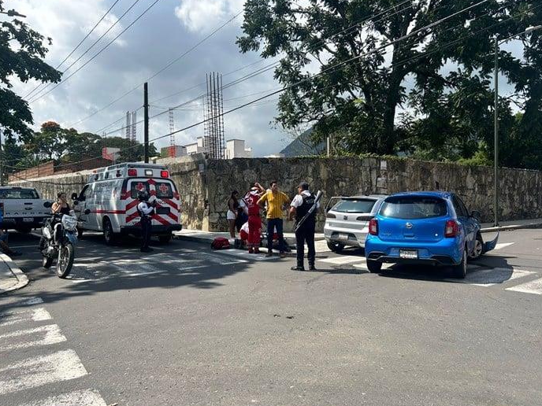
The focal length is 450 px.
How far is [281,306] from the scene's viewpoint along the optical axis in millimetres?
6425

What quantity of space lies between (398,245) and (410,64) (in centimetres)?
1849

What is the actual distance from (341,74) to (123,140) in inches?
1838

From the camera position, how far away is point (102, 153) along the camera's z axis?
6015cm

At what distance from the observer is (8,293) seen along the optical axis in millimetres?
7682

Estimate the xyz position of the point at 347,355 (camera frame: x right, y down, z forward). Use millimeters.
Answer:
(756, 1516, 4499)

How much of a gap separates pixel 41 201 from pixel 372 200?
40.1ft

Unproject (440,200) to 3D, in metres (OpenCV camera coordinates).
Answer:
(3.17, -0.05, 8.46)

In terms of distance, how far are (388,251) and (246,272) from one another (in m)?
2.86

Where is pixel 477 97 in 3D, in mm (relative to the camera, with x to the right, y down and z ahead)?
(9970, -5070, 21845)

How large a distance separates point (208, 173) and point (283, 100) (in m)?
10.1

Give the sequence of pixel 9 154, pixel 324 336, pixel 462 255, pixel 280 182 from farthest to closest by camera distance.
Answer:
pixel 9 154
pixel 280 182
pixel 462 255
pixel 324 336

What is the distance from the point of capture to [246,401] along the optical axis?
3499 mm

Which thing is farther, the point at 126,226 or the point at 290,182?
the point at 290,182

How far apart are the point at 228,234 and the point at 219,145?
1537 centimetres

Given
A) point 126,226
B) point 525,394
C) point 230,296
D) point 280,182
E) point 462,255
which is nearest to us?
point 525,394

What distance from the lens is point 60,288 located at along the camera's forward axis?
8050 millimetres

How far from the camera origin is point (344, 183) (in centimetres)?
1913

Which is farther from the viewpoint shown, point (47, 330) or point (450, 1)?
point (450, 1)

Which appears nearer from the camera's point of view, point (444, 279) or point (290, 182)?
point (444, 279)

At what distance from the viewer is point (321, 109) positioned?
25.7 metres

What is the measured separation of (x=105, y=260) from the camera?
444 inches

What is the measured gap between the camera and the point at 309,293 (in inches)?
285
